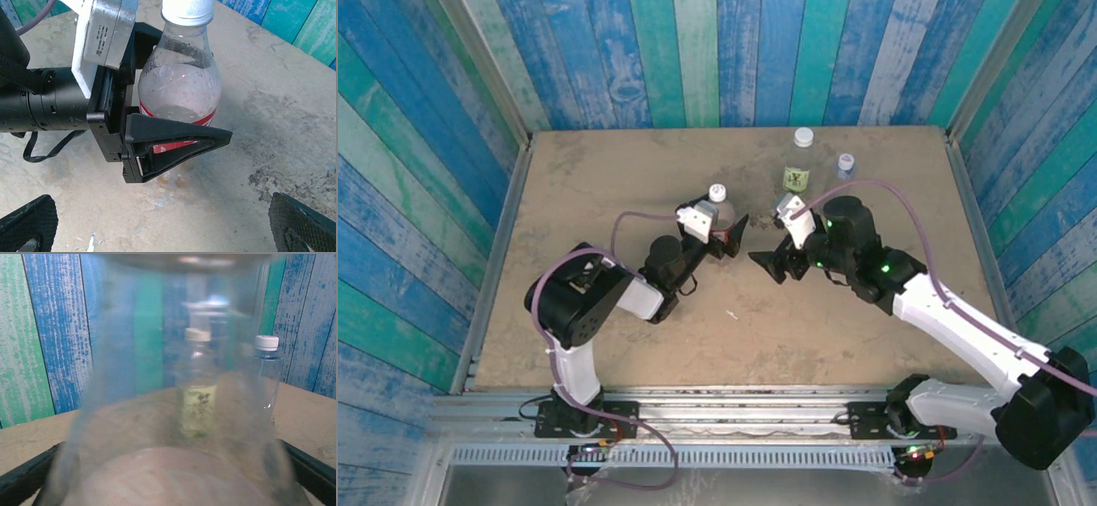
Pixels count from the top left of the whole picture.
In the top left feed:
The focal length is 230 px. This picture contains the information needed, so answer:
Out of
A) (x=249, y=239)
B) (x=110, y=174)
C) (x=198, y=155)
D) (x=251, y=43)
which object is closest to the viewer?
(x=249, y=239)

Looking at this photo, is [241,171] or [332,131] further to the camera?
[332,131]

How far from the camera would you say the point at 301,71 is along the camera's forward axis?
482 mm

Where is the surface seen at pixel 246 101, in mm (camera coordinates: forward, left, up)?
(428, -141, 44)

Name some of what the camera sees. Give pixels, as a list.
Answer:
- red label (175, 146)

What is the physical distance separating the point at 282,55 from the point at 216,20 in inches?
7.22

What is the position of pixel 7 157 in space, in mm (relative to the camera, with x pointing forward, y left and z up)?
(343, 245, -49)

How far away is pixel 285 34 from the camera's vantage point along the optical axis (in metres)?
0.556

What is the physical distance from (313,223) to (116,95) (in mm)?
149

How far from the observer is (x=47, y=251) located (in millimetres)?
86

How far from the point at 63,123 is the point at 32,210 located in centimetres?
12.6

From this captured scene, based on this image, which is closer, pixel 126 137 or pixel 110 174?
pixel 126 137

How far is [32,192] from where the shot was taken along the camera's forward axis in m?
0.314

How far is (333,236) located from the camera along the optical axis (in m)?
0.062

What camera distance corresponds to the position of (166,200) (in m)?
0.317

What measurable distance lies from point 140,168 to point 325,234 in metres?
0.146

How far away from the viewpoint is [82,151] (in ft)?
1.163

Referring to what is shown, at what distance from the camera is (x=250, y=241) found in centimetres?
29.1
